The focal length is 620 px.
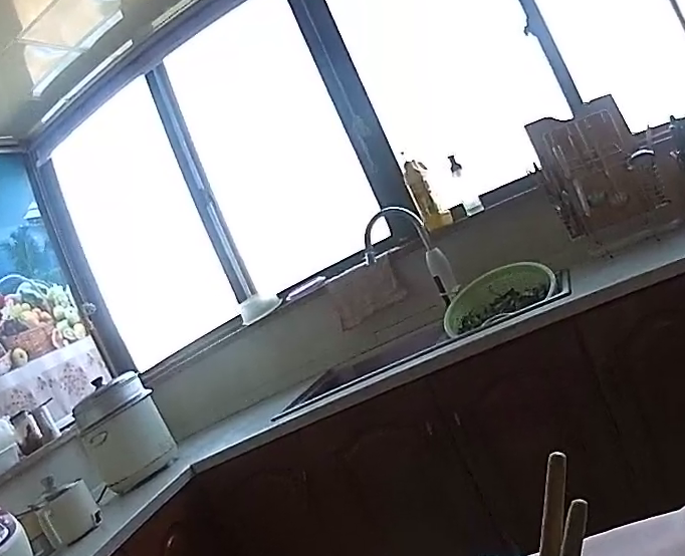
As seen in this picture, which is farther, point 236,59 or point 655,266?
point 236,59

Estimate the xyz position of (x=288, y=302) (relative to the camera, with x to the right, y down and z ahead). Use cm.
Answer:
(-18.9, 8.1, 217.7)

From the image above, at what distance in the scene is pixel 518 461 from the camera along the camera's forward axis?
1.366m

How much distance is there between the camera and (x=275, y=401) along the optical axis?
77.25 inches

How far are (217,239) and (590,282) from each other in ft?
4.855

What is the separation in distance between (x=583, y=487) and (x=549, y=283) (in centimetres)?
54.0

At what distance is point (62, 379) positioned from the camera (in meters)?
2.230

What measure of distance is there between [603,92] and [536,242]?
0.622 metres

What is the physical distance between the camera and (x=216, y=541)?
1.594 metres

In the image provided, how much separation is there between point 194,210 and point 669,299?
1792mm

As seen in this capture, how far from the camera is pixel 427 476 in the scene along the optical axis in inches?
56.79

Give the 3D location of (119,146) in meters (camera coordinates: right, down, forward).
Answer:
(-0.963, -0.584, 2.471)

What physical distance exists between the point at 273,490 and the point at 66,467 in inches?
31.02

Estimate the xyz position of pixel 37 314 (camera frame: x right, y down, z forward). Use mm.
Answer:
(-1224, 75, 2250)

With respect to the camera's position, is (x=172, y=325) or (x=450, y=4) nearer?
(x=450, y=4)

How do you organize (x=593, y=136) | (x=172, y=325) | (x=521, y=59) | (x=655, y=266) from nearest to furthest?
1. (x=655, y=266)
2. (x=593, y=136)
3. (x=521, y=59)
4. (x=172, y=325)

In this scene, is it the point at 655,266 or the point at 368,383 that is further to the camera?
the point at 368,383

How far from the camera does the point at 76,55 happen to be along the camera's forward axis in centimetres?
219.9

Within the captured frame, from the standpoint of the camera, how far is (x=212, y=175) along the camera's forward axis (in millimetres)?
2381

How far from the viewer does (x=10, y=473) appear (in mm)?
1655

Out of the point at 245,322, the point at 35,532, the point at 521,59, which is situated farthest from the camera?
the point at 245,322

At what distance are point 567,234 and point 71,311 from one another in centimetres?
194.9

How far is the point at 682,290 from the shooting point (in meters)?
1.196
